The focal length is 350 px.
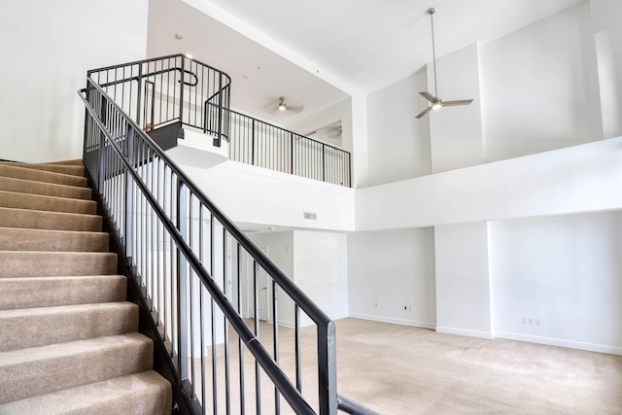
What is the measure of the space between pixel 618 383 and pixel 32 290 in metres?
6.62

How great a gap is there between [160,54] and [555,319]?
994cm

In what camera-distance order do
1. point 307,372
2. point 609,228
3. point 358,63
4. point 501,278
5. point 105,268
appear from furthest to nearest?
point 358,63
point 501,278
point 609,228
point 307,372
point 105,268

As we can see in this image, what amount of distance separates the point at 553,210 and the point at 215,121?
5.93 metres

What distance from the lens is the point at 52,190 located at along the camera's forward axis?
3.41 meters

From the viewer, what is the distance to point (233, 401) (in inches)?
158

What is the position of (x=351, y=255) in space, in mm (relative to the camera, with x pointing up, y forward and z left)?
(-1422, 10344, -1204)

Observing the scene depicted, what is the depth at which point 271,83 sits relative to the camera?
926cm

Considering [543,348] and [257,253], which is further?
[543,348]

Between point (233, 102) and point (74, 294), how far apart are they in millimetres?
8806

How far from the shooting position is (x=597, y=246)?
622 centimetres

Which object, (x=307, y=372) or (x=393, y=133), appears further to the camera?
(x=393, y=133)

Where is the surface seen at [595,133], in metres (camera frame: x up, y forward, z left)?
(1.35, 6.33, -5.19)

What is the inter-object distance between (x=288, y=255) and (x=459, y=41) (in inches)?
259

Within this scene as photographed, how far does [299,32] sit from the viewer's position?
7.58m

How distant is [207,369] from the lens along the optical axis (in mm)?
5051

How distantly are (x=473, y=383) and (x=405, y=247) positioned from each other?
461 centimetres

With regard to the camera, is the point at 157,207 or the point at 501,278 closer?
the point at 157,207

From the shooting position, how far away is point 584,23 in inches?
259

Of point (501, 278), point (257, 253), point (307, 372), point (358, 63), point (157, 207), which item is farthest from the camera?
point (358, 63)

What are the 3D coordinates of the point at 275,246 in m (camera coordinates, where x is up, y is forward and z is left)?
(-1.09, 9.70, 0.99)

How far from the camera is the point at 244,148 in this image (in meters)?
10.3

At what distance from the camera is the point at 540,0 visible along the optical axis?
261 inches
